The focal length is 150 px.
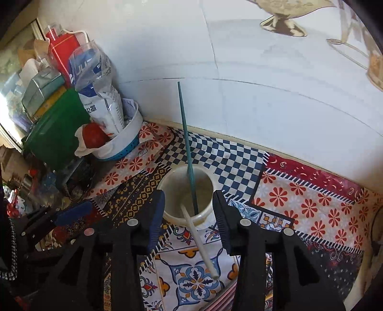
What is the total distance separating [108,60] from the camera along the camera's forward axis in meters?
0.263

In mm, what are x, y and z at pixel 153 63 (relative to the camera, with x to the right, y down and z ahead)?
(-67, -183, 240)

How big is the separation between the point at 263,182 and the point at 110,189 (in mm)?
346

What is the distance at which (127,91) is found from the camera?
1.204ft

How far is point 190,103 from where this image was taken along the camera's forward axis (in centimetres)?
28.3

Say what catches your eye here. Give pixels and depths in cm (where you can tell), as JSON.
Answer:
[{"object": "green chopstick", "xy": [187, 143], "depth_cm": 20.5}, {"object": "cup", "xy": [177, 189], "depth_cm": 23.3}, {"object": "white chopstick", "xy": [199, 242]}]

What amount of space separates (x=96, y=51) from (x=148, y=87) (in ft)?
0.563

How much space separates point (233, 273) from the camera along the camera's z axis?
0.180 meters

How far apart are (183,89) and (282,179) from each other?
0.264 metres

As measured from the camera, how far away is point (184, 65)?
8.32 inches

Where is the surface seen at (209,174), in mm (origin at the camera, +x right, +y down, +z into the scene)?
(30, 23, 203)

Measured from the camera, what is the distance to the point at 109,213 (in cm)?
31.2

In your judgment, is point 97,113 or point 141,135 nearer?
point 97,113

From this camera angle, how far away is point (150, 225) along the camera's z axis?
7.8 cm

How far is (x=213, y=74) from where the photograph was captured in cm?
19.9

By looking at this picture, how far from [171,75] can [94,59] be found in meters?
0.174

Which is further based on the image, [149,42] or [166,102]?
[166,102]

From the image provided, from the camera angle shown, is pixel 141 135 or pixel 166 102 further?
pixel 141 135
